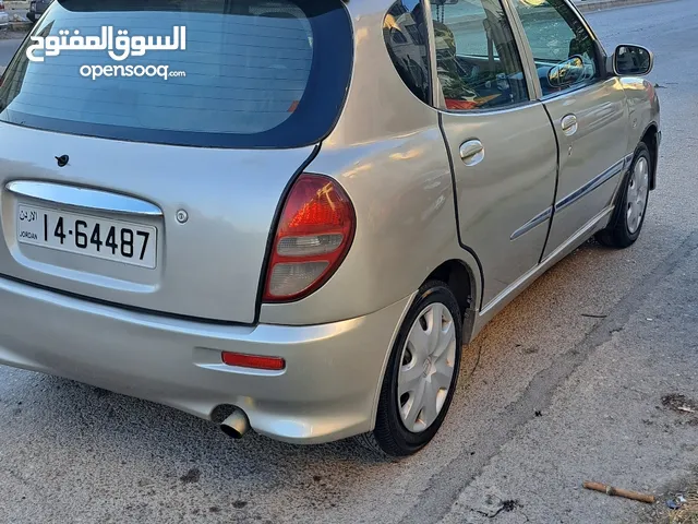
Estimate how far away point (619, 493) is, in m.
2.80
